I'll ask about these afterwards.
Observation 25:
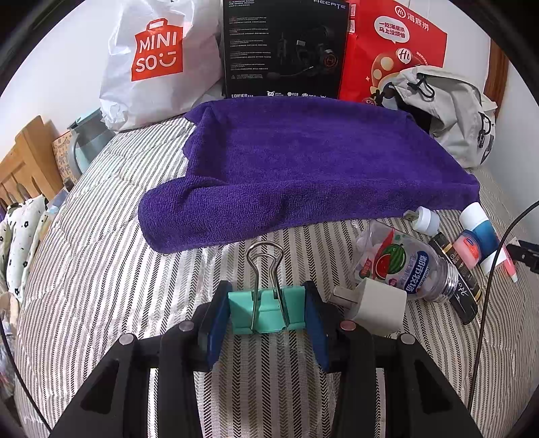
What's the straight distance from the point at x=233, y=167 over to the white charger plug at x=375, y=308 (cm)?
approximately 16.9 centimeters
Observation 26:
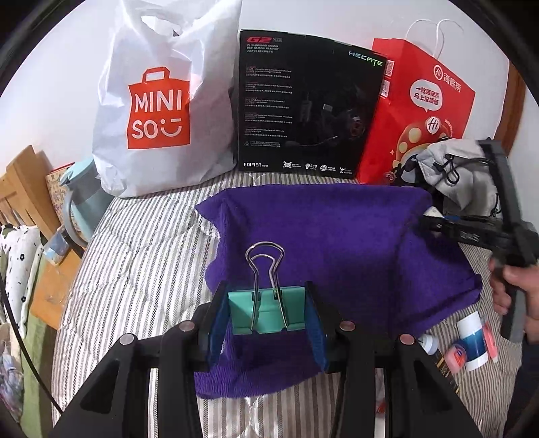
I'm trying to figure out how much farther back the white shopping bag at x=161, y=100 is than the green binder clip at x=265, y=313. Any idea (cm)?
approximately 6.8 centimeters
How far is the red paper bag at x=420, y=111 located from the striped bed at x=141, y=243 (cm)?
approximately 45.6 centimeters
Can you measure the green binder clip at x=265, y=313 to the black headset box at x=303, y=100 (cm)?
approximately 27.3 centimeters
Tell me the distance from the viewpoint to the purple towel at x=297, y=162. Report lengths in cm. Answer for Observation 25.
approximately 19.9 centimeters
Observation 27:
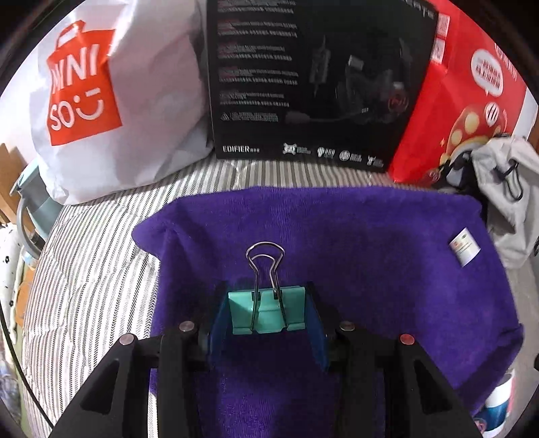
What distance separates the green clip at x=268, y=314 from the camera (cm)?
approximately 10.9 centimeters
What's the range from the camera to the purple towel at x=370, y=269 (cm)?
approximately 14.5 centimeters
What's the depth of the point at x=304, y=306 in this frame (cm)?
approximately 10.9 centimeters
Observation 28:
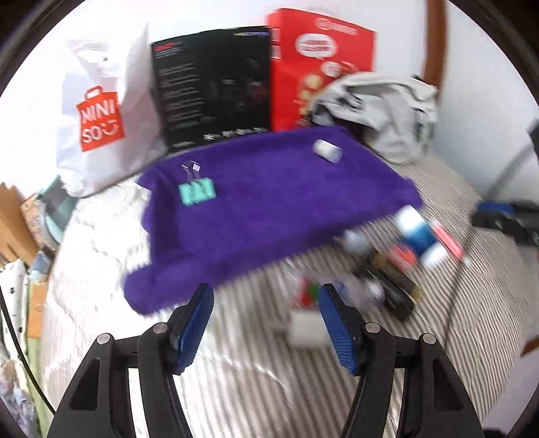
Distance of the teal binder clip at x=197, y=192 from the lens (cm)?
approximately 25.4 centimeters
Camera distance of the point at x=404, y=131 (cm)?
approximately 27.7 centimeters
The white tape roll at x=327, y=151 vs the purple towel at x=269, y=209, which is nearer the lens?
the purple towel
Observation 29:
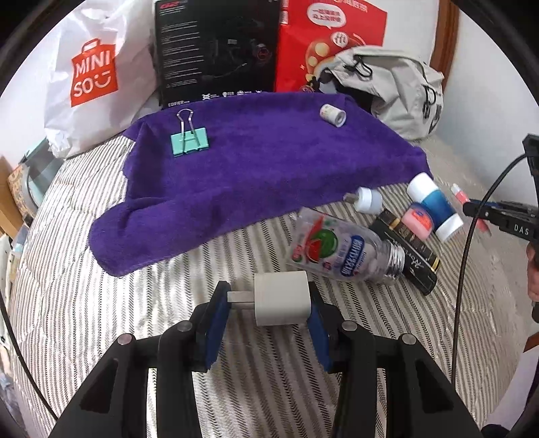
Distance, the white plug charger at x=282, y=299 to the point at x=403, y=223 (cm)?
approximately 14.2 centimeters
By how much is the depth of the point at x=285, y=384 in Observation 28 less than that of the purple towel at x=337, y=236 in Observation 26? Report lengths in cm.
11.8 centimeters
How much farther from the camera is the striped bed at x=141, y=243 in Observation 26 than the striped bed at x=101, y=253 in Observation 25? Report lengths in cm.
9.6 centimeters
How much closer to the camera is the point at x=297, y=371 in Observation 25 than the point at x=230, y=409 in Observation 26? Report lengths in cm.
3.1 centimeters
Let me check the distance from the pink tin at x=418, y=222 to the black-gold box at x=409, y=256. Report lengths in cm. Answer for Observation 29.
approximately 4.1 centimeters
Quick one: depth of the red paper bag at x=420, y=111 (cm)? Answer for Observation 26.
approximately 21.5 centimeters
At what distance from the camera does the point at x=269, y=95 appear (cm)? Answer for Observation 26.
approximately 24.0 centimeters
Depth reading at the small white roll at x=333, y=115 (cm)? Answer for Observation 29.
approximately 26.2 centimeters
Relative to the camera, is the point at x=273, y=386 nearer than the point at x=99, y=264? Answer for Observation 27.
yep
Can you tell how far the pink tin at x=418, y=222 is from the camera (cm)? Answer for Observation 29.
approximately 15.6 centimeters
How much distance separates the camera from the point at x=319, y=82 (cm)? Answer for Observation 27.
approximately 14.3 centimeters
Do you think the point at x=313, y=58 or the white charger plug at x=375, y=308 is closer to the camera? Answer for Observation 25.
the white charger plug at x=375, y=308
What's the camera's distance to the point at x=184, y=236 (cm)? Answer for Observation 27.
approximately 12.5 centimeters
